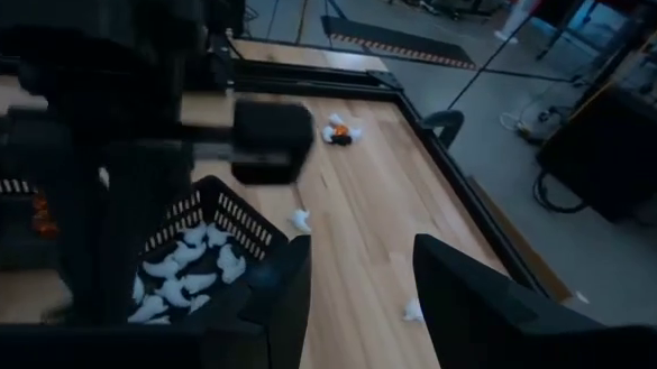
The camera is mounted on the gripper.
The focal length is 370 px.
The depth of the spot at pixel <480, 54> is 3.61 meters.
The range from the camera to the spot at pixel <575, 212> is 2.03 meters.
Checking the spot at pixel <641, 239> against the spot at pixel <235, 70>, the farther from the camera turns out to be the spot at pixel <641, 239>.
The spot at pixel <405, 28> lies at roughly 3.55 meters from the camera.
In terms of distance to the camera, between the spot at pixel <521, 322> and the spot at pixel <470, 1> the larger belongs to the spot at pixel <470, 1>.
